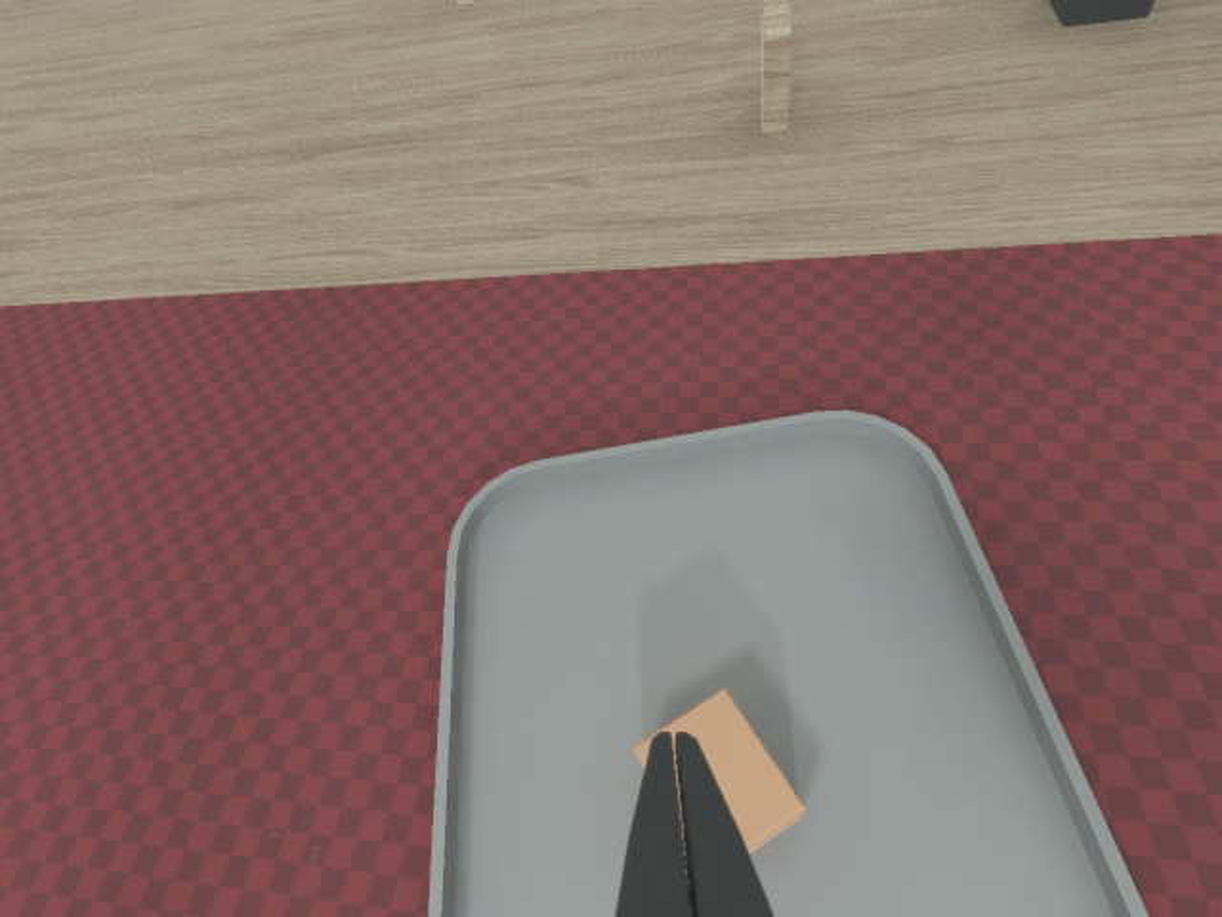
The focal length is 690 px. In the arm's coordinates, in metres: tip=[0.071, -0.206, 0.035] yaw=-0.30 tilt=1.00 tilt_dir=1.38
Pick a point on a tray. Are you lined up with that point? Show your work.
Tray: pixel (810, 644)
Where the gripper would land if it went straight down: (712, 836)
Offset right in the picture ≈ 0.042 m
Offset up in the picture ≈ 0.068 m
Picture right, in the arm's axes = (cos(yaw), sin(yaw)) = (cos(-0.30), sin(-0.30)) = (0.955, -0.296)
Picture up, in the arm's axes = (-sin(yaw), cos(yaw)) = (0.296, 0.955)
Move = offset right * picture right + offset up * picture up = 0.042 * (0.955, -0.296) + 0.068 * (0.296, 0.955) = (0.060, 0.053) m
Target = tip + move = (0.071, -0.206) + (0.060, 0.053) = (0.131, -0.153) m
Distance to move = sqrt(0.060^2 + 0.053^2) = 0.080 m
Lined up (within 0.02 m)? 0.080 >= 0.02, so no
